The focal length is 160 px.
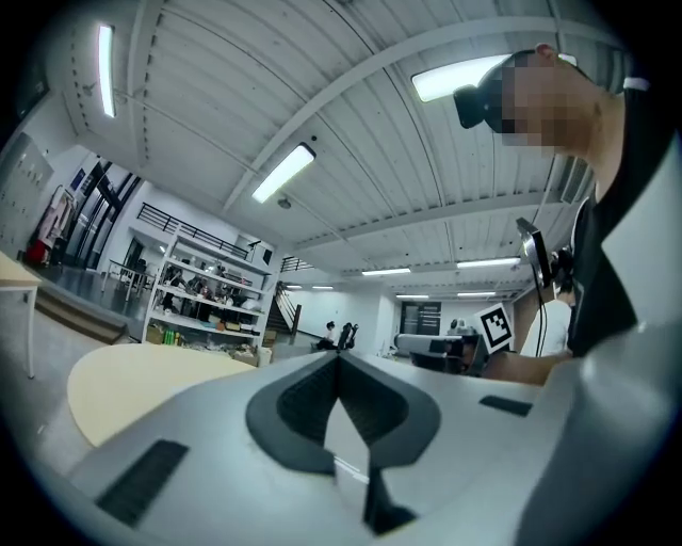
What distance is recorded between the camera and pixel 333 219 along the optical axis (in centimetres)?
286.7

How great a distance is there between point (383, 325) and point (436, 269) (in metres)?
2.77

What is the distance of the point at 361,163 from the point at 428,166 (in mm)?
780

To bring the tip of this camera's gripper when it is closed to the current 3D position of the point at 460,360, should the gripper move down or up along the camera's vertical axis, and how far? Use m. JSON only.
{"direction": "down", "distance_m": 0.087}

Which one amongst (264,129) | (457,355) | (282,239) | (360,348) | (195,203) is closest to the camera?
(457,355)

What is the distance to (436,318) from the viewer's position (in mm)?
5676

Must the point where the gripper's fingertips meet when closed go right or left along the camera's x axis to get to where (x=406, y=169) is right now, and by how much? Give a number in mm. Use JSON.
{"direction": "right", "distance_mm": 784}

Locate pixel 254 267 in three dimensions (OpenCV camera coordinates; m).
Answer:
(-1.609, -0.105, 2.857)

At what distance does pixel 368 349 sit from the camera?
199.16 inches

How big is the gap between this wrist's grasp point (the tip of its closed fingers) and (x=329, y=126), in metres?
1.93

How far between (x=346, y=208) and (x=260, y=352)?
2.87 meters

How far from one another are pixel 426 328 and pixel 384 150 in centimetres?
635.1

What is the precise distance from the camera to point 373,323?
520.9cm

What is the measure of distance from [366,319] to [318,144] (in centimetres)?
506.0

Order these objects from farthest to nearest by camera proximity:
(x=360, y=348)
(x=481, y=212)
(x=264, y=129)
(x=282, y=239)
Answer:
1. (x=360, y=348)
2. (x=282, y=239)
3. (x=481, y=212)
4. (x=264, y=129)

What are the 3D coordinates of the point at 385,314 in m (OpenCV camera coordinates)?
(1.658, 1.487, 5.560)

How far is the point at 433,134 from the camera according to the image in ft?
3.79

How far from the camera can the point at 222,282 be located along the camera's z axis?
244.9 cm

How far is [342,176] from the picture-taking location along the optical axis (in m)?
1.92

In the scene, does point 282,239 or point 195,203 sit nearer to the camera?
point 195,203

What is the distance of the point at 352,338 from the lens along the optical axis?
5.07 m

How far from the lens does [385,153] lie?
149.0cm

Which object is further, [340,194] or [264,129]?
[340,194]

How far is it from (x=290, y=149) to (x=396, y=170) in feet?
4.22

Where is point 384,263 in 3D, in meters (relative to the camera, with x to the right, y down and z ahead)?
(1.252, -0.242, 4.365)

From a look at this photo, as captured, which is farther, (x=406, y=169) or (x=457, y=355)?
(x=406, y=169)

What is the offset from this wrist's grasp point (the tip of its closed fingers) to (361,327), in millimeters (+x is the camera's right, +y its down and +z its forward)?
(780, 1861, 5265)
